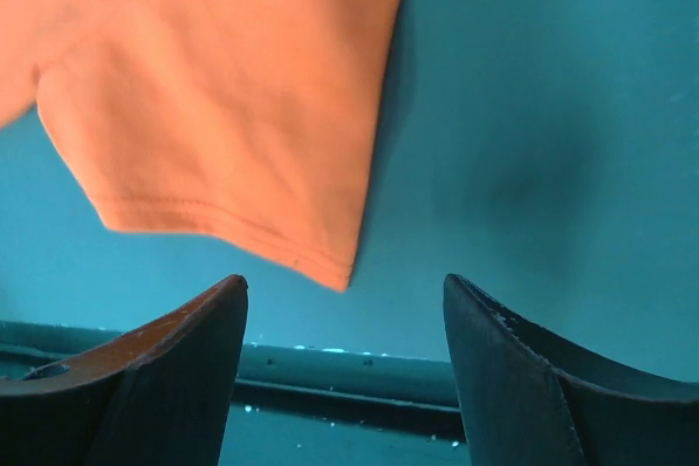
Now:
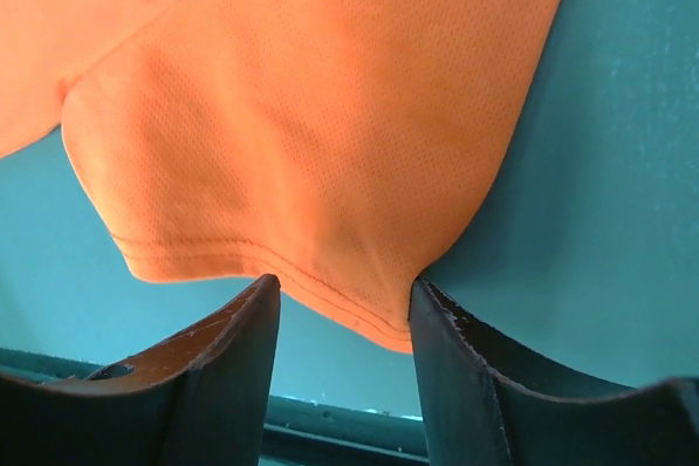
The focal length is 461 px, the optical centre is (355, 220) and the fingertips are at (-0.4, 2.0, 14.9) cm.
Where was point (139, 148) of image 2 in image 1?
[106, 119]
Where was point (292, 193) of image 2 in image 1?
[232, 156]
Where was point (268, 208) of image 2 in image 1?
[214, 171]
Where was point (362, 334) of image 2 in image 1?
[301, 271]
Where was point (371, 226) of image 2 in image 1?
[300, 179]
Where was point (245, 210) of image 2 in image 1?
[195, 174]
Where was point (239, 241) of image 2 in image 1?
[193, 202]
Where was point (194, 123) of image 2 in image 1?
[149, 99]
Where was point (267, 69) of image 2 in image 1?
[201, 53]
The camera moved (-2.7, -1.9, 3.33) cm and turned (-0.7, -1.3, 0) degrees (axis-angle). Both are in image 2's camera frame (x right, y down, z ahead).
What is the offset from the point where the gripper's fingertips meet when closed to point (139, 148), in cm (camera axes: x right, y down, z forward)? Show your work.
In image 1: (106, 119)
Lens distortion: small
With the camera's turn undone = (106, 119) rotated by (0.7, 1.3, 0) degrees = (119, 114)
Shift in y = 114 - 148 = -34 px
Pixels from centre = 114 - 220 = -106 px
Depth = (focal length × move down - pixels from centre × move ahead) / shift = (461 × (-1.9) - (-106) × 3.33) / (-34) = (-875.9 - (-352.98)) / (-34) = -522.92 / (-34) = 15.4 cm
Right of the camera = (x - centre x) × depth / focal length = (139 - 355) × 15.4 / 461 = -7.2 cm
Down from the camera = (y - centre y) × depth / focal length = (148 - 220) × 15.4 / 461 = -2.4 cm
Offset = (right, down, depth) - fingertips = (-7.2, -2.4, 15.4) - (-0.4, 2.0, 14.9) = (-6.8, -4.4, 0.5) cm
Would the fingertips close on that exact spot? no
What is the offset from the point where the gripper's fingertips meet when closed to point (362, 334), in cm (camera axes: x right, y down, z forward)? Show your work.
In image 1: (301, 271)
Lens distortion: small
With the camera's turn undone = (301, 271) rotated by (0.7, 1.3, 0) degrees = (312, 265)
Shift in y = 265 - 334 = -69 px
Pixels from centre = 265 - 220 = 45 px
Depth = (focal length × move down - pixels from centre × move ahead) / shift = (461 × (-1.9) - 45 × 3.33) / (-69) = (-875.9 - 149.85) / (-69) = -1025.75 / (-69) = 14.9 cm
Right of the camera = (x - centre x) × depth / focal length = (362 - 355) × 14.9 / 461 = 0.2 cm
Down from the camera = (y - centre y) × depth / focal length = (334 - 220) × 14.9 / 461 = 3.7 cm
Offset = (right, down, depth) - fingertips = (0.2, 3.7, 14.9) - (-0.4, 2.0, 14.9) = (0.6, 1.7, 0.0) cm
Would the fingertips close on that exact spot? maybe
